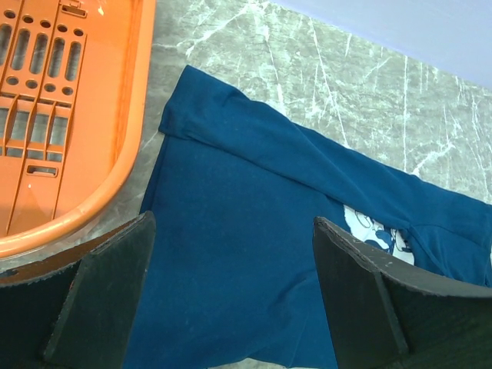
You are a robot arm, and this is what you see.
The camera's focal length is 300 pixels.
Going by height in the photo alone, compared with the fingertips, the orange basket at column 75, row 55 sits higher.
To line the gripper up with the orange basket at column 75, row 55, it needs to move 18.6 centimeters to the left.
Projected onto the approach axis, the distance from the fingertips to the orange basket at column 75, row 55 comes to 23.9 centimeters.
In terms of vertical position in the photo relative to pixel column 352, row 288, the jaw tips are further up.
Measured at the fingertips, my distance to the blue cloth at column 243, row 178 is 23.3 centimeters.
